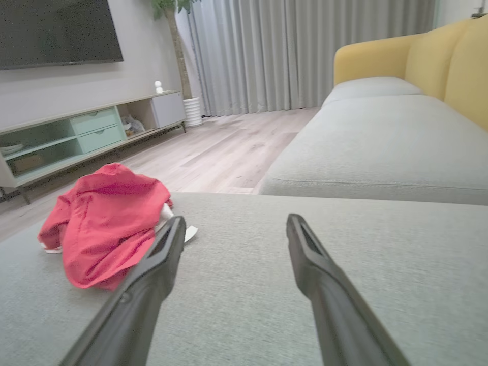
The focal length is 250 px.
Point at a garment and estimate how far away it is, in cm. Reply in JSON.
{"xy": [105, 223], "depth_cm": 31.3}
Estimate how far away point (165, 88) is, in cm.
321.0
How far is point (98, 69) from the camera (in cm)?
235.8
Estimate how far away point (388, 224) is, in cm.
29.9
